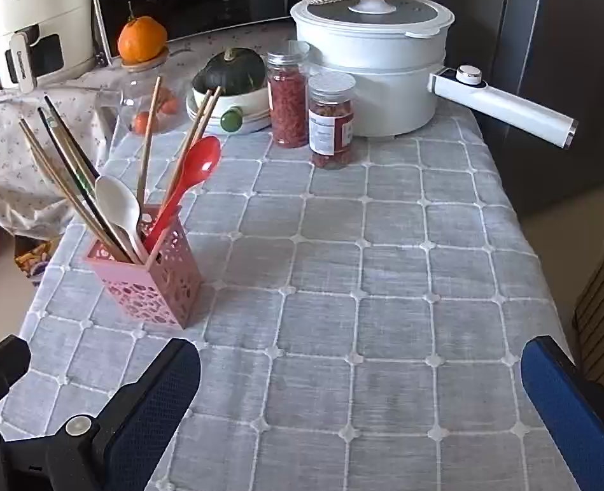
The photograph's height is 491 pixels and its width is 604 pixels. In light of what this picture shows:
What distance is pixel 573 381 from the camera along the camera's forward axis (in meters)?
0.073

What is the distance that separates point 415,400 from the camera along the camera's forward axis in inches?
11.86

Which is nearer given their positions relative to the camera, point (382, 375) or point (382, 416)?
point (382, 416)

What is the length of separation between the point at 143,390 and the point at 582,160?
99.0 cm

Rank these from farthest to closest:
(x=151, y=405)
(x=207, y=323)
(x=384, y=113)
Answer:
(x=384, y=113) > (x=207, y=323) > (x=151, y=405)

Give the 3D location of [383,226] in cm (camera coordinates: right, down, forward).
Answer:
(9.3, -2.2, 44.1)

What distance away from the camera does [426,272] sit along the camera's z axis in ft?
1.284

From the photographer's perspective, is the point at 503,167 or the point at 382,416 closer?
the point at 382,416

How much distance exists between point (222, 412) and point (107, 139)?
581 mm

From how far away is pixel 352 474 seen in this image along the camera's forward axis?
26.5 cm

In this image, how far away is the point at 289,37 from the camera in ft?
2.323

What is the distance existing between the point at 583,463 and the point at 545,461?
0.255m

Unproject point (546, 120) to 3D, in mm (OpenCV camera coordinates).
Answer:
(299, -156, 400)

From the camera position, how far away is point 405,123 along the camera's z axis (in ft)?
1.734

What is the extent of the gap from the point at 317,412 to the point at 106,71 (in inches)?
27.07

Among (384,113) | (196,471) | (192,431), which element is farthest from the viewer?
(384,113)

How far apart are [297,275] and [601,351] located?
1.641ft

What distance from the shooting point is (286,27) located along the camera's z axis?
0.688m

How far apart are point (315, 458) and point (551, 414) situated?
24.1 centimetres

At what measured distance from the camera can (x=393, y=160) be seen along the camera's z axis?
0.520m

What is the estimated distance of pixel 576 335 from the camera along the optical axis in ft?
1.999

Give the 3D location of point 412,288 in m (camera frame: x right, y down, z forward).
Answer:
(0.110, 0.044, 0.381)

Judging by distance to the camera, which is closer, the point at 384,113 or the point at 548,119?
the point at 548,119
